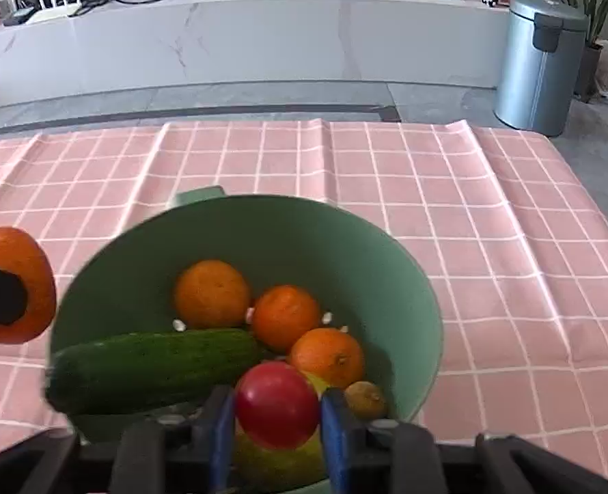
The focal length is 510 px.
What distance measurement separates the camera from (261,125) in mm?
566

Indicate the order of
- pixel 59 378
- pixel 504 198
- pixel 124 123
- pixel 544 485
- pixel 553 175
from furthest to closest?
pixel 124 123, pixel 553 175, pixel 504 198, pixel 59 378, pixel 544 485

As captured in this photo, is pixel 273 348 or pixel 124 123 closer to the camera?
pixel 273 348

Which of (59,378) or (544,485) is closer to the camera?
(544,485)

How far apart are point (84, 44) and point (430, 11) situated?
1.190m

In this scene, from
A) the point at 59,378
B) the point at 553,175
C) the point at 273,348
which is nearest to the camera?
the point at 59,378

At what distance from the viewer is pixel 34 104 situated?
170.4cm

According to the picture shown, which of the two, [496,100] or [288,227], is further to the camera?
[496,100]

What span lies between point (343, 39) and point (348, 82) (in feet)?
0.515

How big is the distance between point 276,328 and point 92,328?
0.355 ft

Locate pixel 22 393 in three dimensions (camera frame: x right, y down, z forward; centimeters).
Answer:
(-18.7, 9.5, 29.2)

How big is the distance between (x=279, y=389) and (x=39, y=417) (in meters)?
0.230

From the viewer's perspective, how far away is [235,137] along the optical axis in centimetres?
54.5

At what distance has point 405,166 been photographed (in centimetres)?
50.0

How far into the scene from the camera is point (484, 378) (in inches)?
12.03

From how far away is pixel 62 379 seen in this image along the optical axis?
0.599 ft

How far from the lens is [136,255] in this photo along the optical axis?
0.978ft

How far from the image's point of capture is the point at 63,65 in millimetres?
1631

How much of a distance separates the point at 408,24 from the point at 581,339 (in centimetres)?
149.3

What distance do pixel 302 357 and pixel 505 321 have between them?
6.19 inches

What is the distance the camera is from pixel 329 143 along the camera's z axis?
0.530 meters

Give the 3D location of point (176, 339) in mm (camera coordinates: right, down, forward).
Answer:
(-63, 45, 246)

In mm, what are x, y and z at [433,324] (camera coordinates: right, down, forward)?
(63, 37, 239)
